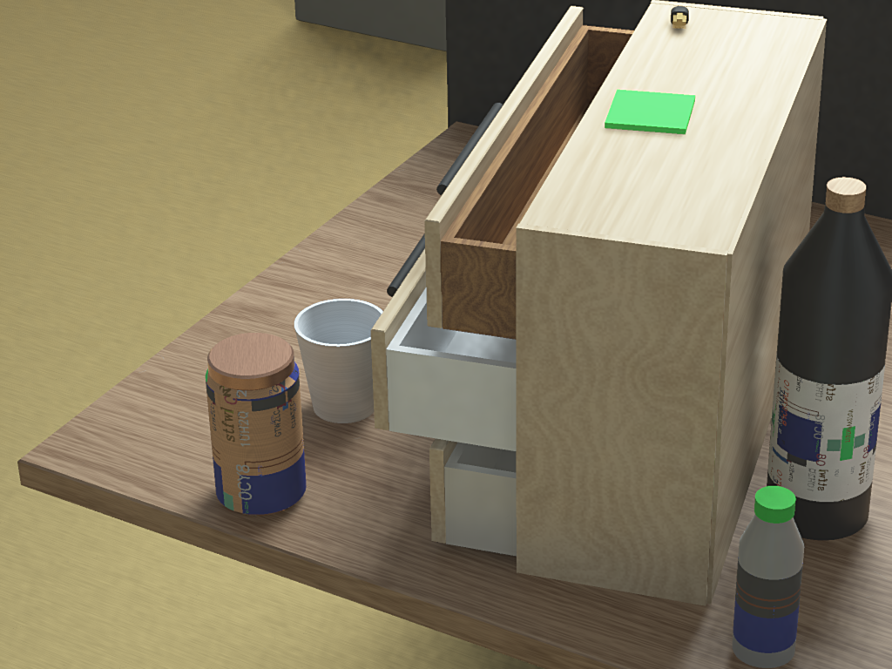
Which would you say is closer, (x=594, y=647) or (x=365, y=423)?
(x=594, y=647)

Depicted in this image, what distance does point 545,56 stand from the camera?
1831mm

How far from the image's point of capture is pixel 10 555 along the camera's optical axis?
282.2 cm

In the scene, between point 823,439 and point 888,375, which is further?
point 888,375

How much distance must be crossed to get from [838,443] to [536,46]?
0.813 meters

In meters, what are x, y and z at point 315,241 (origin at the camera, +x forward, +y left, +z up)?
(2.200, 0.139, 0.099)

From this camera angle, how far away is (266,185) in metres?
3.767

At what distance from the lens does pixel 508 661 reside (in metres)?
2.612

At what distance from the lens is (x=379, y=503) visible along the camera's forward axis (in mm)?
1790

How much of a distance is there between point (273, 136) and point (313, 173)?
18.3 cm

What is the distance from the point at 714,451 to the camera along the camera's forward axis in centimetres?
158.3

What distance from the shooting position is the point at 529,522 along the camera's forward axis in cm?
167.2

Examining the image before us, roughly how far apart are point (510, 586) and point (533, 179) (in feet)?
1.187

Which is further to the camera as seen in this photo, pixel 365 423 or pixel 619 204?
pixel 365 423

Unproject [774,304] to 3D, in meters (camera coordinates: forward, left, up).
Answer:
(1.794, -0.286, 0.026)

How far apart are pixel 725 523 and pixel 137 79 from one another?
2.731 meters

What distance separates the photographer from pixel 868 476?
171.8cm
